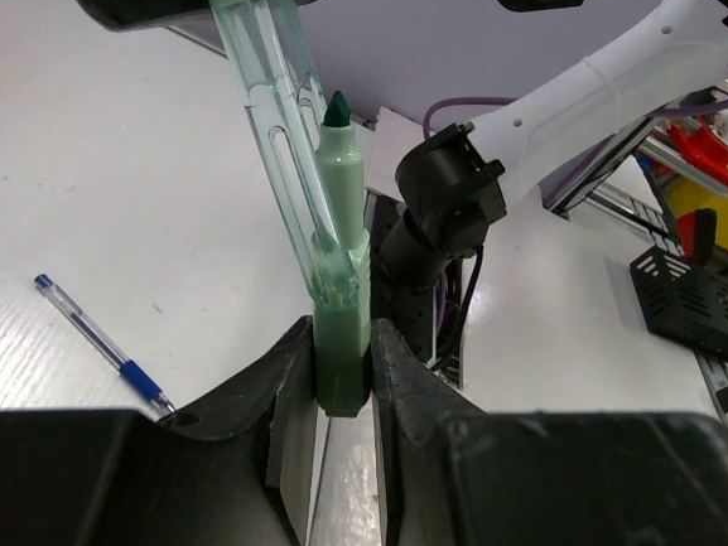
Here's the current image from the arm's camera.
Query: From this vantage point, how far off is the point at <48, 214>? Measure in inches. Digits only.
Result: 14.0
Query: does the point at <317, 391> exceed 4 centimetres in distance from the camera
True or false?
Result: true
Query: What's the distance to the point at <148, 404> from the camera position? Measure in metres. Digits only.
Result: 0.308
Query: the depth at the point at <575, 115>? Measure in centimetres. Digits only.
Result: 36.2
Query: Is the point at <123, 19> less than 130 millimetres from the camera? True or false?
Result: true
